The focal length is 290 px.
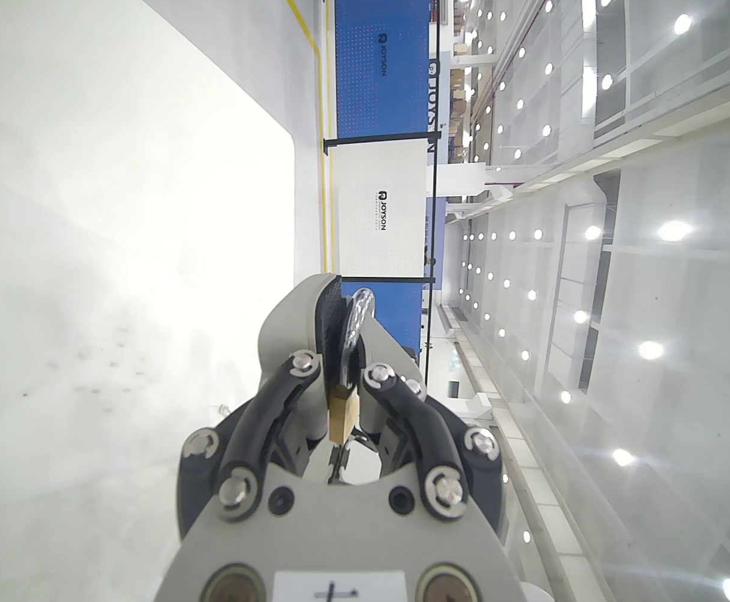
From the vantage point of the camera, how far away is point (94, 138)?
7.73 inches

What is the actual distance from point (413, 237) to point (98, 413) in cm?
291.3

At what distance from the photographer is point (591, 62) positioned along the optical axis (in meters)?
5.38

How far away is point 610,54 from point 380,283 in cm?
664.8

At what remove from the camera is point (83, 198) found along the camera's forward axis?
194mm

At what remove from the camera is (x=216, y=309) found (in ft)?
1.20

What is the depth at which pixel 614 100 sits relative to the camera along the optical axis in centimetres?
517.1

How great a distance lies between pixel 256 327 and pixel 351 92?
3.02 metres

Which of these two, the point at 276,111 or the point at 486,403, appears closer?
the point at 276,111

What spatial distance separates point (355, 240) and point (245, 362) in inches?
106.50

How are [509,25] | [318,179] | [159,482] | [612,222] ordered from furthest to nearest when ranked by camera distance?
[509,25] → [612,222] → [318,179] → [159,482]

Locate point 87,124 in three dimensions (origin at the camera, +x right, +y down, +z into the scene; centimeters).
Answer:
(-21.0, -13.4, 19.0)

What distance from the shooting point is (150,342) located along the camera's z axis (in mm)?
265

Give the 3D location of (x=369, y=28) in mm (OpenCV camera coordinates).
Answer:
(43, -2502, 2517)

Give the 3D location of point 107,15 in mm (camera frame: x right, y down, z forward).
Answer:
(-203, -227, 188)

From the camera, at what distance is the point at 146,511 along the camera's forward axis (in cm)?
26.9

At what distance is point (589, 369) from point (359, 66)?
730.7cm

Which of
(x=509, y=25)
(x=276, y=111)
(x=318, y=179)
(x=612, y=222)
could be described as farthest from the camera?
(x=509, y=25)

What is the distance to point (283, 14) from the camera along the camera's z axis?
180.7cm

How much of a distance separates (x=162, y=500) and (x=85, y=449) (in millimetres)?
132

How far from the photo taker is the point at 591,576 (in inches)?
218.73

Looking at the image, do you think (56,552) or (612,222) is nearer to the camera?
(56,552)

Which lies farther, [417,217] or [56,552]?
[417,217]
